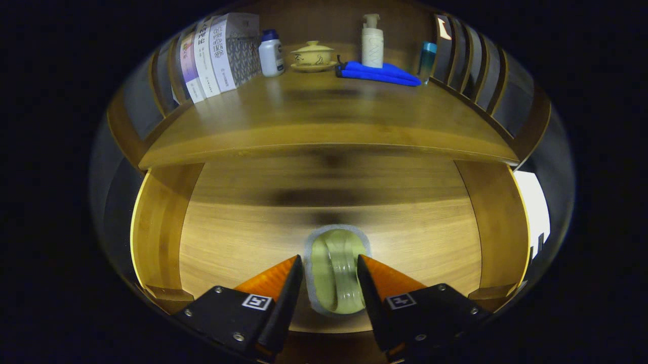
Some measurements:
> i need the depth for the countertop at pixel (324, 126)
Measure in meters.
0.122
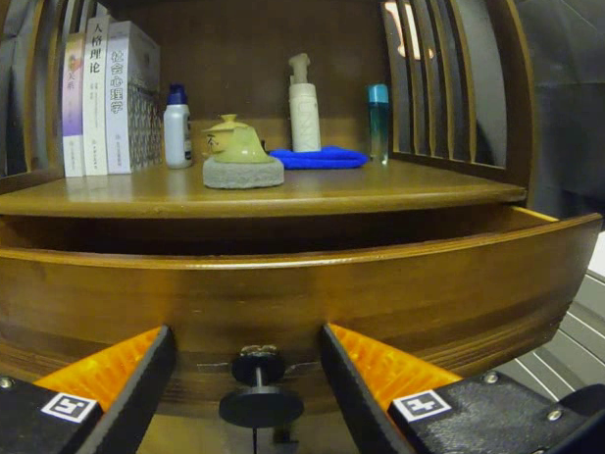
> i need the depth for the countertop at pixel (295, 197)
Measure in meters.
0.240
